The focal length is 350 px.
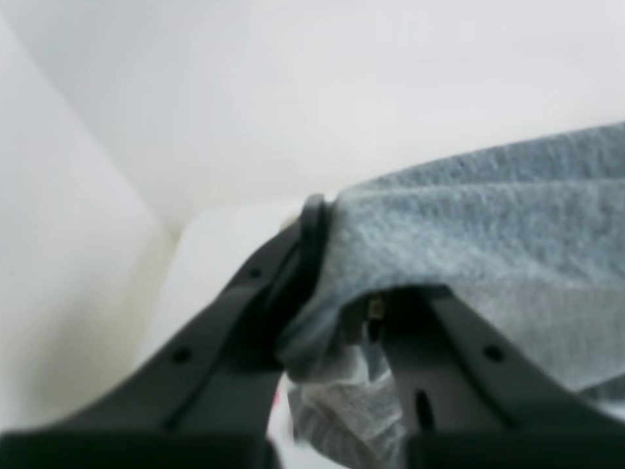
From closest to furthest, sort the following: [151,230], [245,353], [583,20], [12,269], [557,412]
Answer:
1. [557,412]
2. [245,353]
3. [583,20]
4. [12,269]
5. [151,230]

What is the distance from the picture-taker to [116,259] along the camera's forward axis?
606 millimetres

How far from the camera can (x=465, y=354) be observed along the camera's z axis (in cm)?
6.1

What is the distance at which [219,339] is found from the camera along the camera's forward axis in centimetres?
6.9

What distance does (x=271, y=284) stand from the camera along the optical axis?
8.7 centimetres

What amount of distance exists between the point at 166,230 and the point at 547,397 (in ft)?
2.346

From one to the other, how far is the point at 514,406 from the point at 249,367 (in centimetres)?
5.1

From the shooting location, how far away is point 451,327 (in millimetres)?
69

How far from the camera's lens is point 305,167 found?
546 millimetres

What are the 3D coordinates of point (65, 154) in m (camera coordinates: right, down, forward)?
(-0.360, -0.116, 0.546)

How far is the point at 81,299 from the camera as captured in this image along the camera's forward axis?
557 millimetres

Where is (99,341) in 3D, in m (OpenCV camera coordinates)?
(-0.330, 0.166, 0.574)

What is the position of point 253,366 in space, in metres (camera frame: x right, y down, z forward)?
(-0.013, 0.029, 0.079)

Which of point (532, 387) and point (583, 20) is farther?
point (583, 20)

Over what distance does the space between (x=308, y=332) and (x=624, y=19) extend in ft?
1.587

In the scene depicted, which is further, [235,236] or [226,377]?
[235,236]

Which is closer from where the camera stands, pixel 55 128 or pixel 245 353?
pixel 245 353

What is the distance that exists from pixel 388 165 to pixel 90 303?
50.1 cm

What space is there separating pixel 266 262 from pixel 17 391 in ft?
1.882

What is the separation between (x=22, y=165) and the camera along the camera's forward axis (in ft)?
1.649

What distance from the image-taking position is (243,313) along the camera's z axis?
0.076m

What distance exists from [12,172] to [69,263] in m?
0.140

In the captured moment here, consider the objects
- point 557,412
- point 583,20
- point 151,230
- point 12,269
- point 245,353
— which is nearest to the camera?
point 557,412
